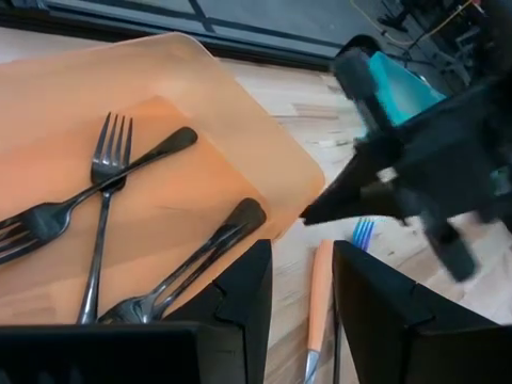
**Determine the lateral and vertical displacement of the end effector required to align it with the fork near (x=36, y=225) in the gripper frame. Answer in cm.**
left: 15.8 / down: 3.6

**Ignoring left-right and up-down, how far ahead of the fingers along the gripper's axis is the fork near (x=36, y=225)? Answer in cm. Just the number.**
9.8

